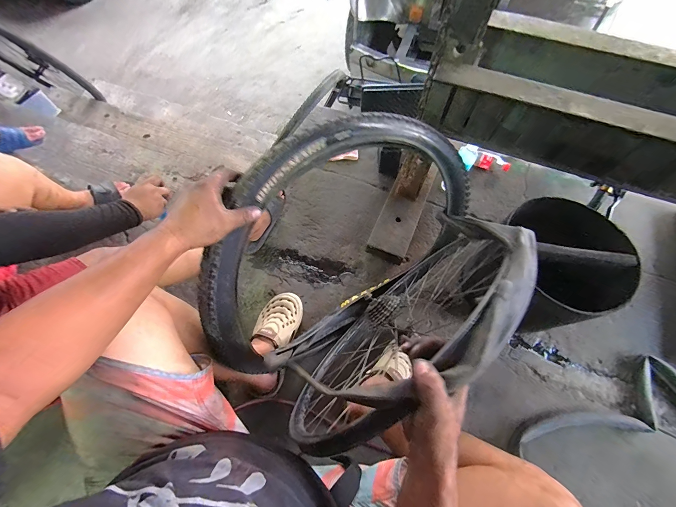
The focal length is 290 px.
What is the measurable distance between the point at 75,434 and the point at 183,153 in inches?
66.75

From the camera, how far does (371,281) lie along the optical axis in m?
0.953

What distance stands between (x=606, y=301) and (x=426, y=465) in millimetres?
608

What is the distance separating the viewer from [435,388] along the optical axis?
0.306 metres

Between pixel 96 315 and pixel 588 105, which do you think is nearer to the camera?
pixel 96 315

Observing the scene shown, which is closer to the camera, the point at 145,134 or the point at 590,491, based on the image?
the point at 590,491

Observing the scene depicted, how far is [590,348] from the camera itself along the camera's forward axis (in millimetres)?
864

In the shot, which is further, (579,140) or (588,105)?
(579,140)

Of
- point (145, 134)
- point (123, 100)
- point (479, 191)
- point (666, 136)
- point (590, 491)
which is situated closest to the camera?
point (666, 136)

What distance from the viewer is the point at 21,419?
30.6cm

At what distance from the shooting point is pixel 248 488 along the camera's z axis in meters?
0.307

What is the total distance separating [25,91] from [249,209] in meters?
2.360

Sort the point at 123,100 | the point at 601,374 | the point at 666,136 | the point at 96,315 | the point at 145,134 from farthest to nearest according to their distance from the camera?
the point at 123,100, the point at 145,134, the point at 601,374, the point at 666,136, the point at 96,315

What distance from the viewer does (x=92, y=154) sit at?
145.8 cm

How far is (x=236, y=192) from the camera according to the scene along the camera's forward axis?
0.446 m

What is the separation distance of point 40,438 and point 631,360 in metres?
1.470

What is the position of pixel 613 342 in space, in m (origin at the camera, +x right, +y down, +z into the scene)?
(0.818, 0.264, 0.867)

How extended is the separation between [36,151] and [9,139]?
249 millimetres

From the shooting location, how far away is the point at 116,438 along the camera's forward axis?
410 mm

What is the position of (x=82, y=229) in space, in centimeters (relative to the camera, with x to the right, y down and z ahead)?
(-49.8, -4.7, 57.0)

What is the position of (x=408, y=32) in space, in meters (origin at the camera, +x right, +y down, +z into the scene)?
(0.489, -1.532, 2.028)

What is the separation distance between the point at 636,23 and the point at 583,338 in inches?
68.37

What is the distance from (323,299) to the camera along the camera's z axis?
938 mm
